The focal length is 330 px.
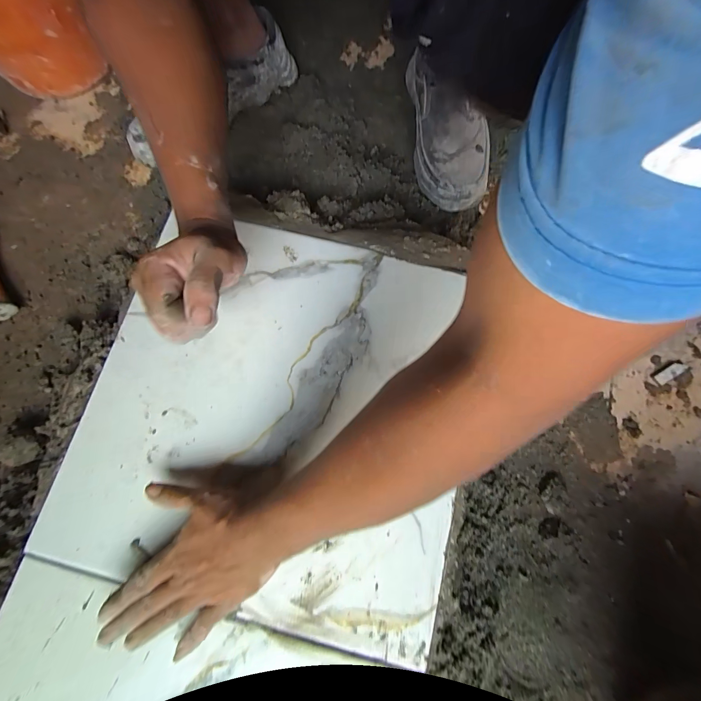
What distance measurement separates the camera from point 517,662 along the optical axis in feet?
1.202

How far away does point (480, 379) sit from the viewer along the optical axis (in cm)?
14.3

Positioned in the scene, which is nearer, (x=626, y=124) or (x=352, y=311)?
(x=626, y=124)

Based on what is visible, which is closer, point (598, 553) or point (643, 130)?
point (643, 130)

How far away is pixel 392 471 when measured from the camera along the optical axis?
0.181 meters

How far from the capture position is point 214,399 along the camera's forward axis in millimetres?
359

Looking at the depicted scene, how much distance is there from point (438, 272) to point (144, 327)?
0.342 m

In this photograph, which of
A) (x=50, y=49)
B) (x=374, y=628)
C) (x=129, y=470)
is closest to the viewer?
(x=374, y=628)

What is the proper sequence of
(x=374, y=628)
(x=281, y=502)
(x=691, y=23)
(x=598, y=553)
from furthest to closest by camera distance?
(x=598, y=553), (x=374, y=628), (x=281, y=502), (x=691, y=23)

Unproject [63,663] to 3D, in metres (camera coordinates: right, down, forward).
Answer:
(-0.268, 0.292, 0.312)

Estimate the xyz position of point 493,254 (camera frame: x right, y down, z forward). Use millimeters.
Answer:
(56, -38, 131)

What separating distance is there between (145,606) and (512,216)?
0.402 m

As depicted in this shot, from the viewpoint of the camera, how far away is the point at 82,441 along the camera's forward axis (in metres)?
0.353

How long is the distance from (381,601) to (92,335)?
0.444 metres

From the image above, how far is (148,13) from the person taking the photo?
0.878 ft

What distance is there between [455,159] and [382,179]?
3.95 inches

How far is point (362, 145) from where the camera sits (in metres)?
0.501

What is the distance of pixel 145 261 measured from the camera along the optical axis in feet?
0.775

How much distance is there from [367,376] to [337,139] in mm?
371

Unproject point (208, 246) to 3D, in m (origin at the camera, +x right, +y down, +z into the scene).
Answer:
(-0.106, -0.077, 0.248)

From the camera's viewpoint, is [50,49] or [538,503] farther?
[50,49]

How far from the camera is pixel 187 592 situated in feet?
0.957

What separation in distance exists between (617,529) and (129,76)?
0.674 m
